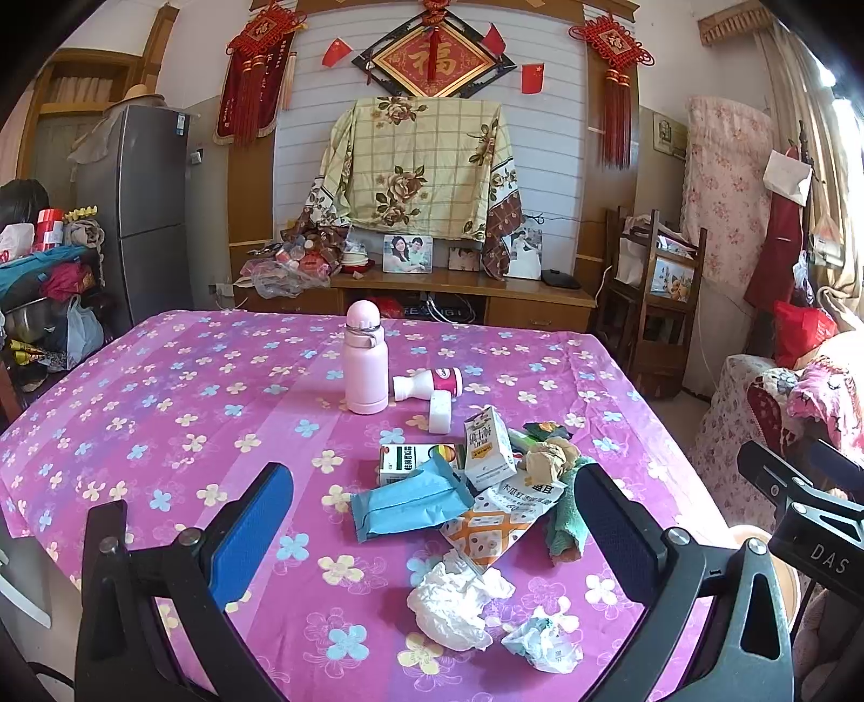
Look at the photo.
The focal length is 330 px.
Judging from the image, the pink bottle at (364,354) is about 17.1 centimeters long.
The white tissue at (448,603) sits 22.1 centimeters from the camera.
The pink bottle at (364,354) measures 6.4 centimeters across.
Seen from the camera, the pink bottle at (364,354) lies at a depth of 45.7 centimeters.
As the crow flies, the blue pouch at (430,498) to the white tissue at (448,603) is 11.3 centimeters.
